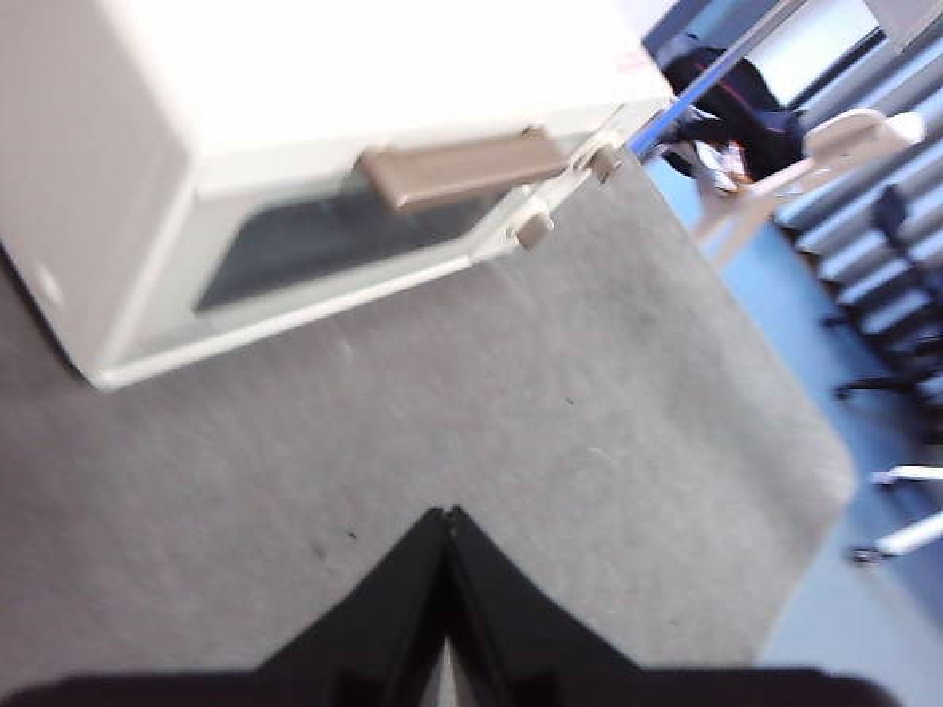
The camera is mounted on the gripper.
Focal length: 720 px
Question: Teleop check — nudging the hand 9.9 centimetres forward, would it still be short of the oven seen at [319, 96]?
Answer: yes

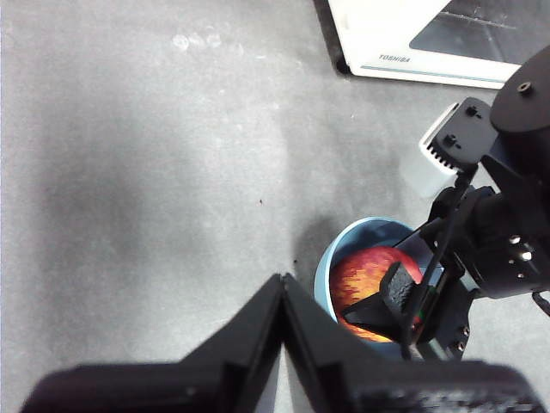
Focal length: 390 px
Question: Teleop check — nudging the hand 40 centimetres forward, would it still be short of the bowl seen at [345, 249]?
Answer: no

